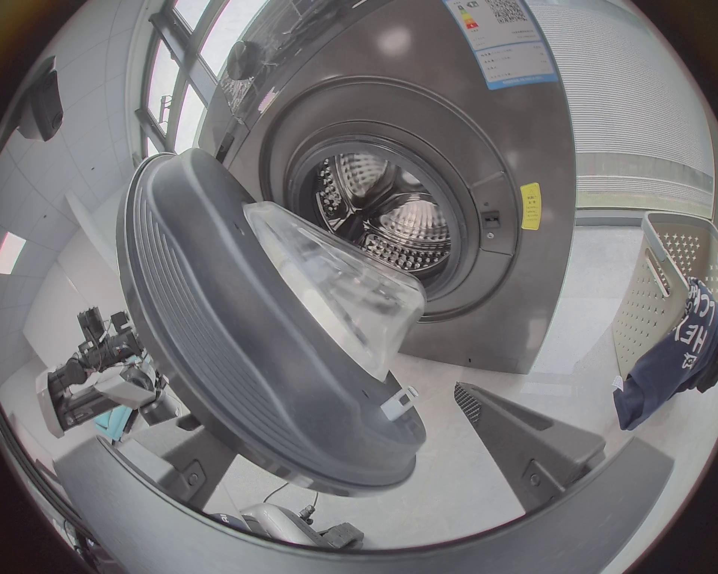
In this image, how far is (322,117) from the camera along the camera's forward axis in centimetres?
19.0

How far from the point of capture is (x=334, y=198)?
60.4cm

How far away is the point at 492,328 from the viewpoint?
0.33 meters

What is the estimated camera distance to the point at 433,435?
419mm

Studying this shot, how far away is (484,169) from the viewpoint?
0.16 metres

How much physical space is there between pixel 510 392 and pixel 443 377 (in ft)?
0.64

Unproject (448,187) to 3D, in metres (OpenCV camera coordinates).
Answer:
(0.102, -0.113, 0.196)

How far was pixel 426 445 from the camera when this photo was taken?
41.0 cm

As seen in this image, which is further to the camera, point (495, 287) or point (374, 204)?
point (374, 204)

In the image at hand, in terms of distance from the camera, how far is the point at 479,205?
7.59 inches

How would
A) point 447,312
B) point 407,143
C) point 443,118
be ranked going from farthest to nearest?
point 447,312 → point 407,143 → point 443,118

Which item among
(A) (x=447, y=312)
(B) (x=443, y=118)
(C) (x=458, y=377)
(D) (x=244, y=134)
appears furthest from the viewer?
(C) (x=458, y=377)

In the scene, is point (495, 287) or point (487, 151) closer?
point (487, 151)

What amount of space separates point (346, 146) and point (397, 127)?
2.73 inches

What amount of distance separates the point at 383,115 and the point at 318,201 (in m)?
0.27

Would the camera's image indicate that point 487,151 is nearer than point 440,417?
Yes

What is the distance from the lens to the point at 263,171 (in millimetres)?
301

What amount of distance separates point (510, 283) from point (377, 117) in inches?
10.86

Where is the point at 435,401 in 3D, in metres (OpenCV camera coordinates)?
(0.217, 0.329, 0.483)

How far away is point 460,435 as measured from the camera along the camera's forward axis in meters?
0.39

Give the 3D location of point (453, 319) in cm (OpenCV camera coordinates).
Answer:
(18.7, 6.6, 36.2)

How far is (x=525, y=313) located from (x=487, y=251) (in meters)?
0.14

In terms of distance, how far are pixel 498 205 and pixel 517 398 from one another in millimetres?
495
